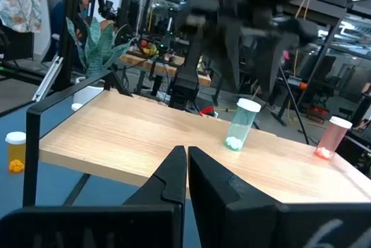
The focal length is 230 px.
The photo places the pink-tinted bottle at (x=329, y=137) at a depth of 33 centimetres.
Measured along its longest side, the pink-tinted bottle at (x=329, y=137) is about 6 centimetres.
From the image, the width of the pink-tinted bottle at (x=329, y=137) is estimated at 3 centimetres.
